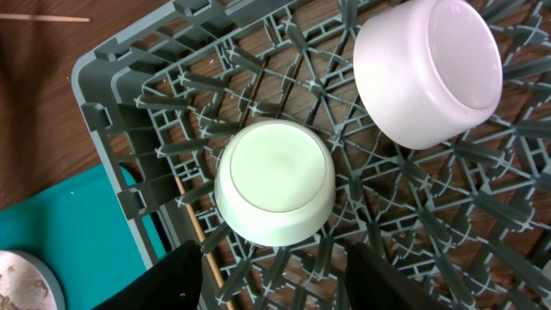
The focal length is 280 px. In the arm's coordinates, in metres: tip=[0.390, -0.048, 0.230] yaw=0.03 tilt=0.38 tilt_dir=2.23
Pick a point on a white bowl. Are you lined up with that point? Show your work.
White bowl: pixel (274, 189)
Where the gripper would land: (313, 175)
Gap right in the picture ≈ -0.029 m
Gap up in the picture ≈ -0.010 m
Picture right, in the arm's axes = (cos(yaw), sin(yaw)) = (cos(0.03), sin(0.03)) = (1.000, 0.030)
Picture up, in the arm's axes = (-sin(yaw), cos(yaw)) = (-0.030, 1.000)
Move = gap right × picture right + gap up × picture up = -0.029 × (1.000, 0.030) + (-0.010) × (-0.030, 1.000) = (-0.029, -0.011) m
New position = tip + move = (0.390, -0.048) + (-0.029, -0.011) = (0.361, -0.059) m
Length of the move = √((-0.029)² + (-0.011)²) = 0.031 m
Lined up (within 0.02 m)? 0.031 ≥ 0.02, so no
